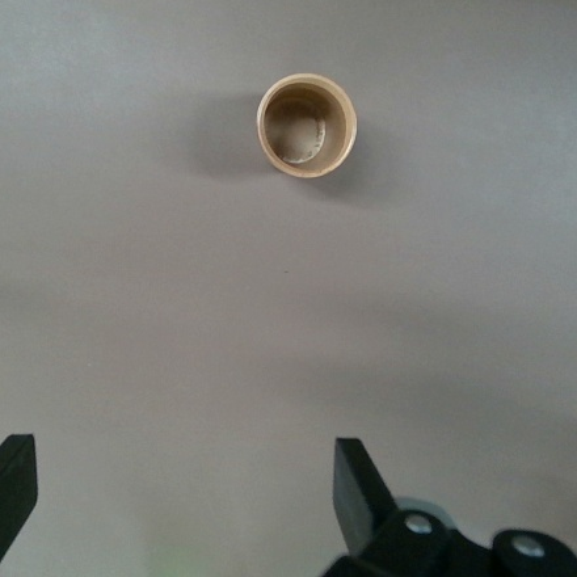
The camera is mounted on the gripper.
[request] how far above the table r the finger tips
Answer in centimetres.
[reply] Roughly 40.7 cm
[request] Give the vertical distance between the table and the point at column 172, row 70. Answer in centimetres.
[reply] Roughly 0.0 cm
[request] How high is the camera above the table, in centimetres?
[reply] Roughly 55.3 cm
